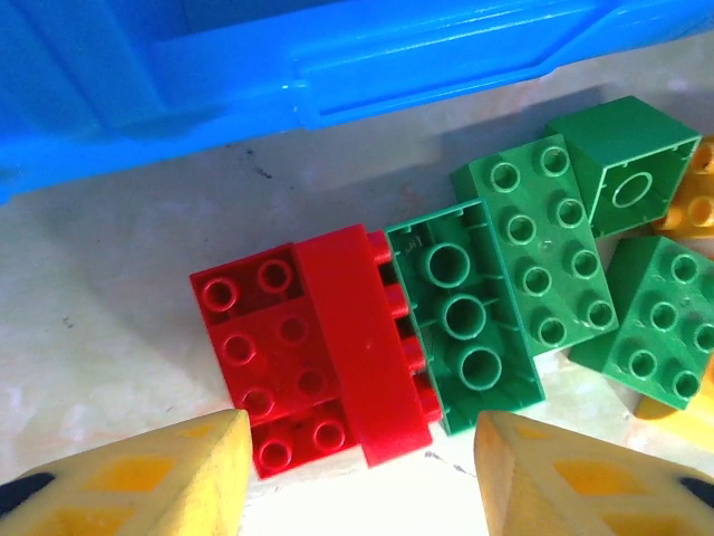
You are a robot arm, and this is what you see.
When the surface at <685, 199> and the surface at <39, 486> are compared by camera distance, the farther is the surface at <685, 199>.
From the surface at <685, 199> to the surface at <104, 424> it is 0.200 m.
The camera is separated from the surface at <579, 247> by 0.133 m.
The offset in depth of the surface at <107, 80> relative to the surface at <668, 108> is -0.077 m.
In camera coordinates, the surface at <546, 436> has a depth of 0.076 m.
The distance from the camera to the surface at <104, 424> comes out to 0.142 m.
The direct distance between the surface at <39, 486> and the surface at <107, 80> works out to 0.067 m.
